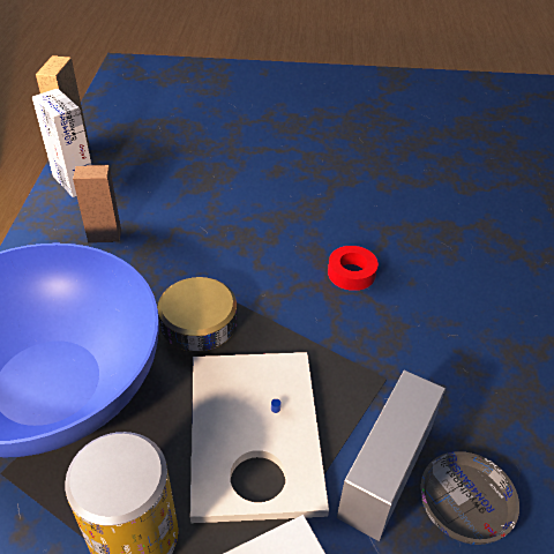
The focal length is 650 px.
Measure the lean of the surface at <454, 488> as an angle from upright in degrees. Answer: 90°
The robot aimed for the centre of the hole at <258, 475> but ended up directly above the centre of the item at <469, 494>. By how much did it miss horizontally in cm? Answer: 19 centimeters
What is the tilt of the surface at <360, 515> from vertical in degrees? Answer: 0°
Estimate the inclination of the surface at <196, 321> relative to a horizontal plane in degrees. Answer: 0°
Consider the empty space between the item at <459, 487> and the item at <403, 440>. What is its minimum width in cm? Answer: 1 centimeter
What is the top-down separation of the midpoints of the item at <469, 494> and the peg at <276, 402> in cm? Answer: 19 centimeters
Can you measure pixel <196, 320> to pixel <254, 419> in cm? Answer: 12 centimeters
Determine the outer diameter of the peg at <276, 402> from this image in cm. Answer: 1 centimeter
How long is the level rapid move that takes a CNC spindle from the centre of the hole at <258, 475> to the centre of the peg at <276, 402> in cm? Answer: 7 centimeters
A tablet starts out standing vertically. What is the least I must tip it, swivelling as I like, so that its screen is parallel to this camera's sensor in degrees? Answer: 45°
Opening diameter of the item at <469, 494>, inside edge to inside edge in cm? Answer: 8 centimeters
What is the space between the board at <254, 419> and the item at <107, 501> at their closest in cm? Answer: 1 centimeter
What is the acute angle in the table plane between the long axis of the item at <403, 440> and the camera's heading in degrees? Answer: 28°
